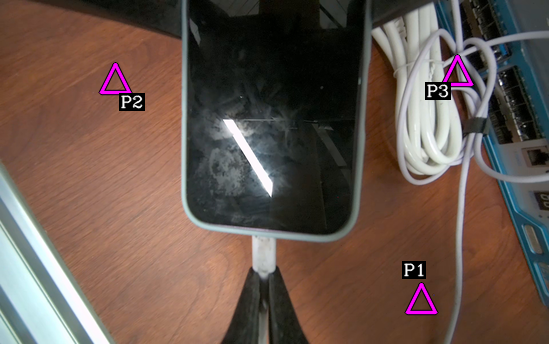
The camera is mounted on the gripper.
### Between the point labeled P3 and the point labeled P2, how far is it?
Approx. 30.0 cm.

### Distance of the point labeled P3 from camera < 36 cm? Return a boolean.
True

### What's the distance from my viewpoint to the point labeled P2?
Approx. 15.3 cm.

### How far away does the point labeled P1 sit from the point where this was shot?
Approx. 16.9 cm.

